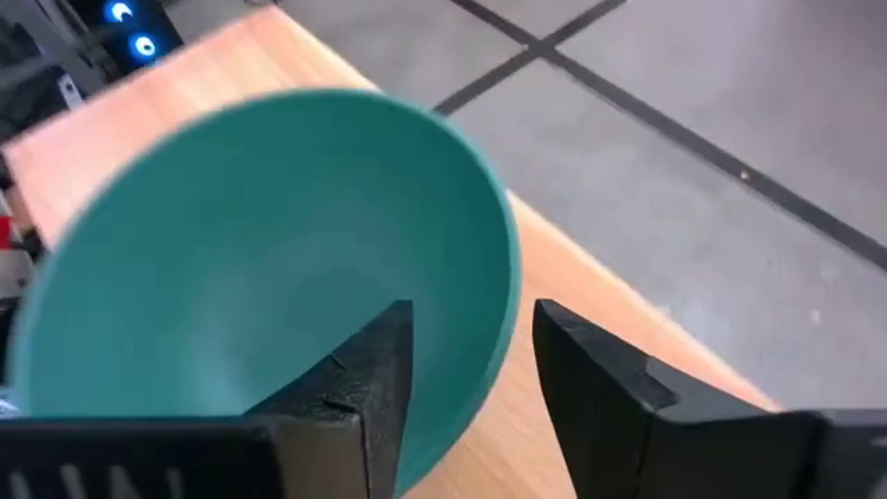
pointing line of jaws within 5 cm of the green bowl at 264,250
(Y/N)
N
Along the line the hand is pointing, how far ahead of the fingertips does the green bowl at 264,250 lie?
Approximately 8 cm.
